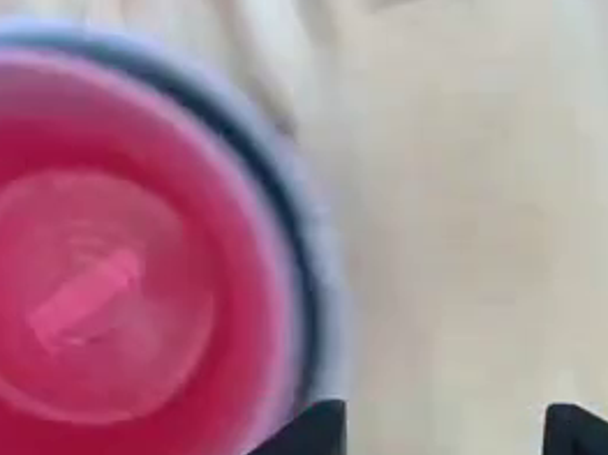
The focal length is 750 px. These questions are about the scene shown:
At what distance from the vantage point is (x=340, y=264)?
318mm

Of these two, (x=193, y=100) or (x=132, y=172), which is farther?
(x=132, y=172)

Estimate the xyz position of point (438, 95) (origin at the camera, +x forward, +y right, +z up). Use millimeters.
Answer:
(312, 56, 54)

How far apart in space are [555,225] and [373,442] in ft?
0.402

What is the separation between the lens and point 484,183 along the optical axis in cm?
31.2

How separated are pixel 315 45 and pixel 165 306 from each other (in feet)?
0.408

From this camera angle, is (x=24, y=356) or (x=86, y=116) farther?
(x=24, y=356)

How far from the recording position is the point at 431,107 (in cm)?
31.3

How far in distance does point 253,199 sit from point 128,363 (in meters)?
0.095

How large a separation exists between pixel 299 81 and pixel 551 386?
16.8 centimetres

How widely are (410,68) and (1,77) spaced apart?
0.163 m

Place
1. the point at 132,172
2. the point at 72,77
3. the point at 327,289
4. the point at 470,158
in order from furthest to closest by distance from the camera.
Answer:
the point at 470,158, the point at 132,172, the point at 327,289, the point at 72,77

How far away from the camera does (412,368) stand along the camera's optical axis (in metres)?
0.318

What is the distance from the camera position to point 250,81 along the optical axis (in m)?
0.319

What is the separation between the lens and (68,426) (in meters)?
0.267

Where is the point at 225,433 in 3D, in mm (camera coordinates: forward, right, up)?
(227, -24, -63)

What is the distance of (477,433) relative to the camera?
0.316 m

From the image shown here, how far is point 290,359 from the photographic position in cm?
21.2

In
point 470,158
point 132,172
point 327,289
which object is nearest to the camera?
point 327,289

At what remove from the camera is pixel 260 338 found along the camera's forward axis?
0.228 m

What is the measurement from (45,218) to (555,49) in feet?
0.682

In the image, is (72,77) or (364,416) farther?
(364,416)

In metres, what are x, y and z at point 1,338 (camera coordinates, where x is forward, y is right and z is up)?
(0.271, -0.106, -0.040)
